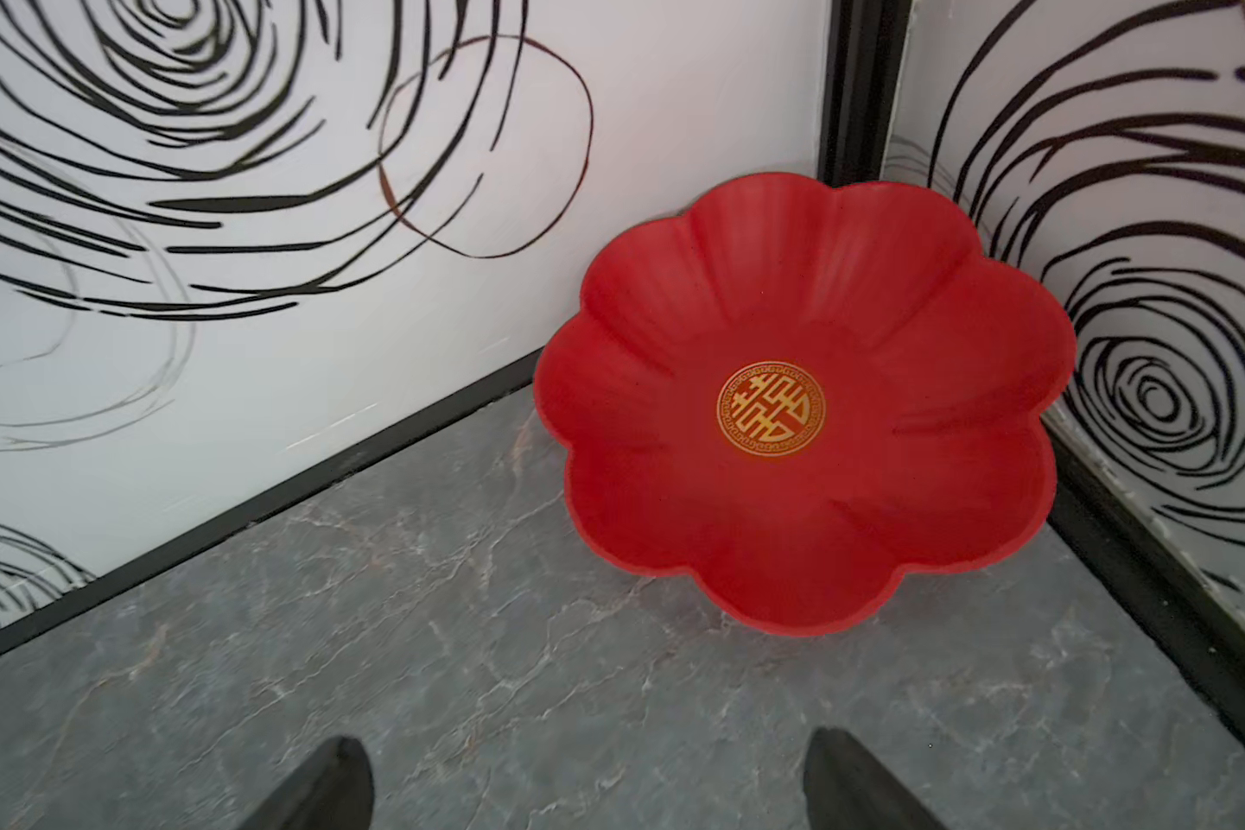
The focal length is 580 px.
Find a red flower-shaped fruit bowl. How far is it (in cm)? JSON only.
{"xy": [803, 374], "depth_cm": 34.5}
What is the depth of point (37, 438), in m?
0.36
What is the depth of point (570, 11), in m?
0.28
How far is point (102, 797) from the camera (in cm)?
34.0
